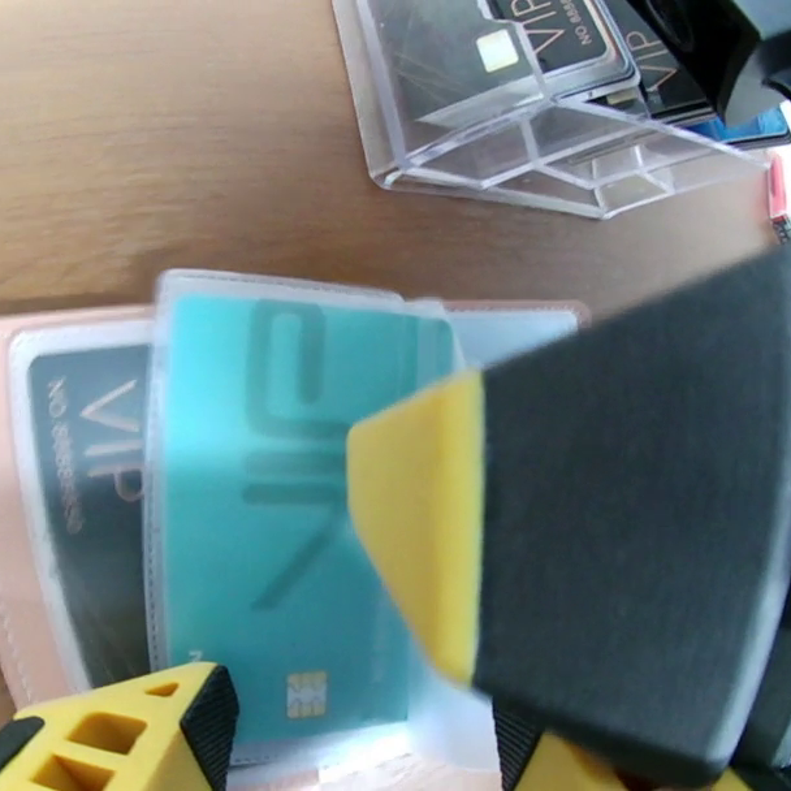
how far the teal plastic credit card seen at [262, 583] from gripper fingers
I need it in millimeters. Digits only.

28

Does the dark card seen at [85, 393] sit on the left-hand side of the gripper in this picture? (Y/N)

Y.

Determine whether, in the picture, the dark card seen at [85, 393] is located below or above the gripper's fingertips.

Above.

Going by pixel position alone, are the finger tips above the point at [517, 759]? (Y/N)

Y.

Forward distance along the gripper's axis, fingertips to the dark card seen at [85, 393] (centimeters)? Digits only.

2.4

